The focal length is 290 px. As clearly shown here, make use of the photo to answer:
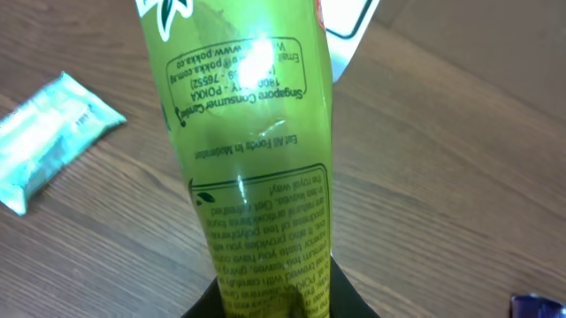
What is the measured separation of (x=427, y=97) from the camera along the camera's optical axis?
430mm

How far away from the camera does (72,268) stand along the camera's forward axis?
10.68 inches

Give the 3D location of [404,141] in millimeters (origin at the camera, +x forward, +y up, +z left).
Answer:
(394, 22, -171)

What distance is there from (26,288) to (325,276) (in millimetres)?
324

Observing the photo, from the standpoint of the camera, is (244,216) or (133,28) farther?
(133,28)

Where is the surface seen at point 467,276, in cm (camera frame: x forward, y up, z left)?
(34.6, -14.5, -22.8)

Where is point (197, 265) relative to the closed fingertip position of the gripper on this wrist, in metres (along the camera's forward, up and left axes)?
(0.198, -0.076, 0.085)

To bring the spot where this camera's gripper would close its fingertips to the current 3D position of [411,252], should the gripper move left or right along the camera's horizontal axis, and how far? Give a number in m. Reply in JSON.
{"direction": "right", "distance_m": 0.158}

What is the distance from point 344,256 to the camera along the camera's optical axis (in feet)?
1.068

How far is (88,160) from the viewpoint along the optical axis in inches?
12.05

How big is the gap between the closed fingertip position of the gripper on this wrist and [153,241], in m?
0.242

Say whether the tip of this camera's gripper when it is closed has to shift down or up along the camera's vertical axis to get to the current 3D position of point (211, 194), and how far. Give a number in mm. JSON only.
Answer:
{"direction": "up", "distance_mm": 28}

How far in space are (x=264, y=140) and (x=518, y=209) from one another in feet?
1.580

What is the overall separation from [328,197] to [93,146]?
0.330m

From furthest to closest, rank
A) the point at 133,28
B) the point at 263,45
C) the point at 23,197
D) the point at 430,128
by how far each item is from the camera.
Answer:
the point at 430,128 → the point at 133,28 → the point at 23,197 → the point at 263,45

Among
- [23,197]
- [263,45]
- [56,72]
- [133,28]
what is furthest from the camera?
[133,28]

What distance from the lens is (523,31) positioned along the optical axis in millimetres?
390

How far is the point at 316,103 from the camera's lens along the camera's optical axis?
6.0 cm

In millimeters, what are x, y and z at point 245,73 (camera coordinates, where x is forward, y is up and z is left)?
(54, 16, 7)

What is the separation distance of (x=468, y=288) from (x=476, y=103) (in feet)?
0.903

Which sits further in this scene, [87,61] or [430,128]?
[430,128]

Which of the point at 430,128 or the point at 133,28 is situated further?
the point at 430,128

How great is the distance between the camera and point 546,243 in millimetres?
385

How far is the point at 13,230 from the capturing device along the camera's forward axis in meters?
0.272

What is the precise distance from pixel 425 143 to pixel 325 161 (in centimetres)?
39.1

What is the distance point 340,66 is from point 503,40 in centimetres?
25.4

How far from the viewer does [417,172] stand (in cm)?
38.2
